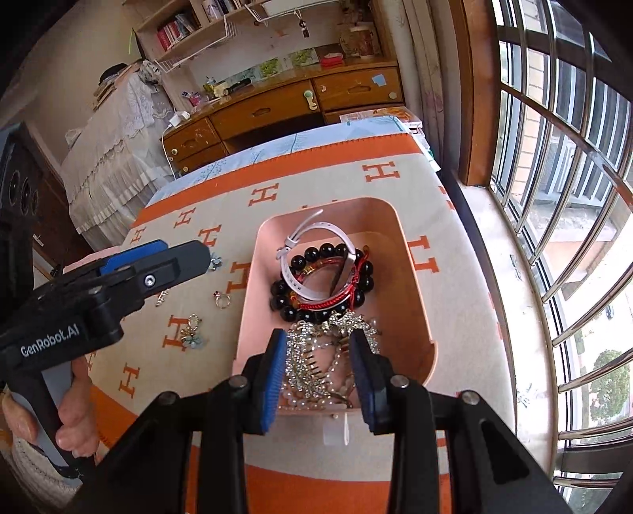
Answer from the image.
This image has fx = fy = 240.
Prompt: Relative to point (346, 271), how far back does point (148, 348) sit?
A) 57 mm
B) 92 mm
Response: A

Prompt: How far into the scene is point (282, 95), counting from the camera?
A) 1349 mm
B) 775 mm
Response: B

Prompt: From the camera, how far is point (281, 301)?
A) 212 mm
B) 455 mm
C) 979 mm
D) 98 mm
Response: A

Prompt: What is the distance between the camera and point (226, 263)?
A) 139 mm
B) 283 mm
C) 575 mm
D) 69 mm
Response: B

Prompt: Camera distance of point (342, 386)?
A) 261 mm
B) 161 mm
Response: B

